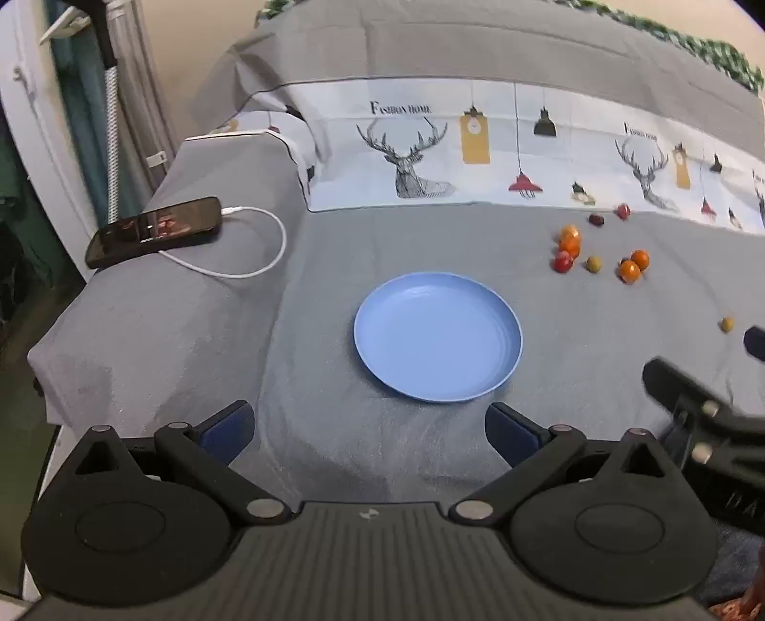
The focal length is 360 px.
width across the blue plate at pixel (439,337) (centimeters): 20.0
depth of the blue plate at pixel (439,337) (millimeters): 425
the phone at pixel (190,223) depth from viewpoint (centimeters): 33.1
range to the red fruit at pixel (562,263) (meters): 0.495
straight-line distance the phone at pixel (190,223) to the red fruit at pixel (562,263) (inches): 20.3
